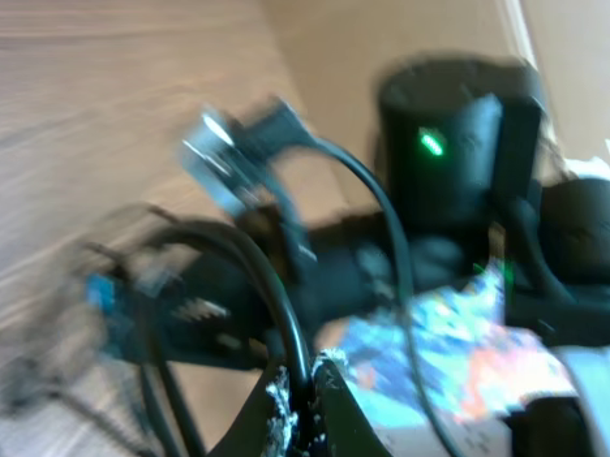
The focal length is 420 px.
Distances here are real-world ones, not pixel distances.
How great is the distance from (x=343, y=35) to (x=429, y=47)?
17.4cm

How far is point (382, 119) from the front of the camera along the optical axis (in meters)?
0.189

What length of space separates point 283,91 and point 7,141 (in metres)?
0.568

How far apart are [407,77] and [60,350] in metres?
0.419

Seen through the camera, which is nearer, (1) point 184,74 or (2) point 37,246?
(2) point 37,246

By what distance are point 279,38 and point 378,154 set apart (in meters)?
0.808

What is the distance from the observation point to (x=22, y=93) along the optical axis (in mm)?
448

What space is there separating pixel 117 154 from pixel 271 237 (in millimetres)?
401

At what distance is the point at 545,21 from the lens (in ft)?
2.317

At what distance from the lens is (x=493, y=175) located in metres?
0.193

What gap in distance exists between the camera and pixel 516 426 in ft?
1.250

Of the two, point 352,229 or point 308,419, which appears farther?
point 352,229

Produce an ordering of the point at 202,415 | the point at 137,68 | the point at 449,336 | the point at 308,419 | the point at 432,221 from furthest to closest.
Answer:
the point at 449,336 → the point at 137,68 → the point at 202,415 → the point at 432,221 → the point at 308,419

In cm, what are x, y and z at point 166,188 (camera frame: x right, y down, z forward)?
(-18.9, -5.5, 57.9)

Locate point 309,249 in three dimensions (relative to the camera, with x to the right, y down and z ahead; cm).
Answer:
(0.2, 1.1, 21.5)

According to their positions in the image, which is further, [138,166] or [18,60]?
[138,166]

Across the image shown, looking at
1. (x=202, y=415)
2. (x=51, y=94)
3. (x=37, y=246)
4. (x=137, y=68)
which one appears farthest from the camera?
(x=137, y=68)

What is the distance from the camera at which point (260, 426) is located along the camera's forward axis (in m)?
0.062

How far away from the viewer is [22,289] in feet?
1.341

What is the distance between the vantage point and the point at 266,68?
2.805 ft

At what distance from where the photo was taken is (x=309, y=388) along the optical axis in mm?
82

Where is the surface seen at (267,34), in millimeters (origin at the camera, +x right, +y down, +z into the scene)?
(-78, -410, 890)

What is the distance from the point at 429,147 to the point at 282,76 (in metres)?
0.785
